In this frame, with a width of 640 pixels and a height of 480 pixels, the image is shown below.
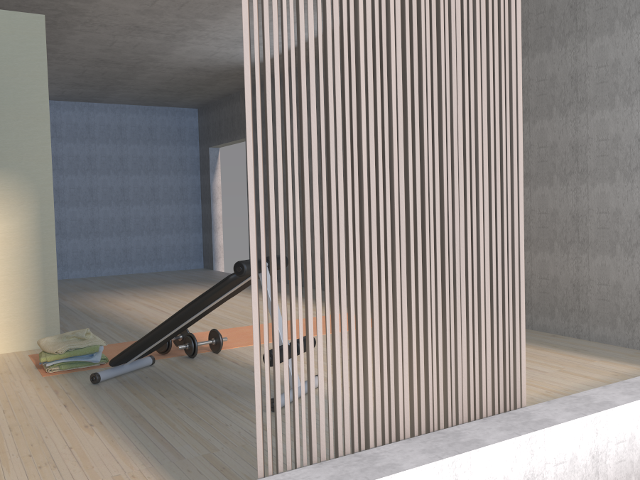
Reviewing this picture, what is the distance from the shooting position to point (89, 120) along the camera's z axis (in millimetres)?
9881

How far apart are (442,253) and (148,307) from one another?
505 centimetres

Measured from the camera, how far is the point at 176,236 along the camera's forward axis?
35.1 ft

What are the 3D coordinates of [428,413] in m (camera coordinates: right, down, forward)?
(0.36, 0.58, 2.11)

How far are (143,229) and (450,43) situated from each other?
29.3ft

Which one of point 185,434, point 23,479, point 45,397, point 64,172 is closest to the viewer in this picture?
point 23,479

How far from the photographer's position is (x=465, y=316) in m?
2.17

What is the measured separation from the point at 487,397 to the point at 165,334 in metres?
2.06

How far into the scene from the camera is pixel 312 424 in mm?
1867

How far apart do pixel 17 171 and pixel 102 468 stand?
2900mm

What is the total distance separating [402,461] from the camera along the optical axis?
6.07 feet

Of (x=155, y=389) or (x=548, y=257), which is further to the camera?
(x=548, y=257)

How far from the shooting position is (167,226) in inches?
417

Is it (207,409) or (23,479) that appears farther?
(207,409)

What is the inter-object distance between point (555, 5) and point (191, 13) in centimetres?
303

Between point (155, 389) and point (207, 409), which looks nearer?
point (207, 409)

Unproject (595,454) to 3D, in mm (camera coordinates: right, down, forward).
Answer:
(968, 753, 2239)

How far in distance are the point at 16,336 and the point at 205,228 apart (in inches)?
245

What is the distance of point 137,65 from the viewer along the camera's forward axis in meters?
7.49

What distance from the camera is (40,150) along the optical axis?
185 inches

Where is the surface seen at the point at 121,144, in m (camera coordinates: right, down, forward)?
(-3.22, -1.55, 10.16)

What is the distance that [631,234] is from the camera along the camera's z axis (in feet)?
13.9

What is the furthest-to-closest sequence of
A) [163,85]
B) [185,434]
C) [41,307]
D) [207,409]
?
1. [163,85]
2. [41,307]
3. [207,409]
4. [185,434]
